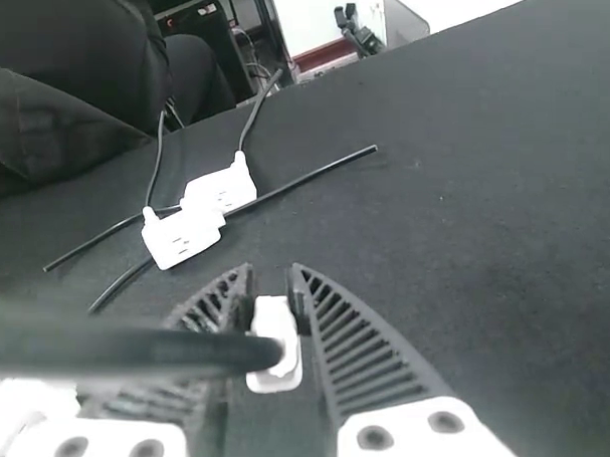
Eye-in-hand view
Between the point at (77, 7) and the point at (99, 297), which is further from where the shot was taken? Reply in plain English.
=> That's the point at (77, 7).
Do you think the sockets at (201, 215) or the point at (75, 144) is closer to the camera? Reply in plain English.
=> The sockets at (201, 215) is nearer the lens.
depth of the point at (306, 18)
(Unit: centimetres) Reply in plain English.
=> Looks like 134.7 centimetres.
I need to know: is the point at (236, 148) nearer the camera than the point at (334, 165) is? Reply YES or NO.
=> NO
